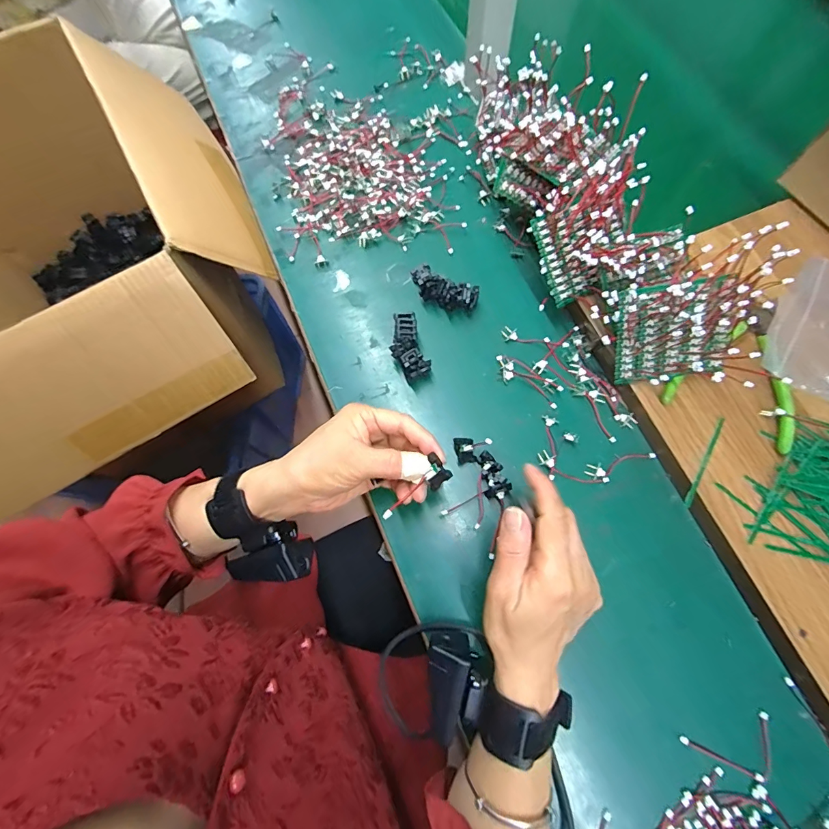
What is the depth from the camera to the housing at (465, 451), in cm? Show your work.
Edge pixels: (462, 437), (462, 465)
Physical span parallel to the image plane ≈ 2.6 cm
Span in pixels = 465 - 437 = 28 px
Focal length ≈ 410 px
Distance from the camera = focal length · physical span / span in pixels = 410 · 2.6 / 28 = 38.1 cm
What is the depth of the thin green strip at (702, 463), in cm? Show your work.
Edge pixels: (724, 418), (685, 506)
Physical span parallel to the image plane ≈ 8.1 cm
Span in pixels = √((724 - 685)² + (506 - 418)²) = 96 px
Distance from the camera = focal length · physical span / span in pixels = 410 · 8.1 / 96 = 34.6 cm
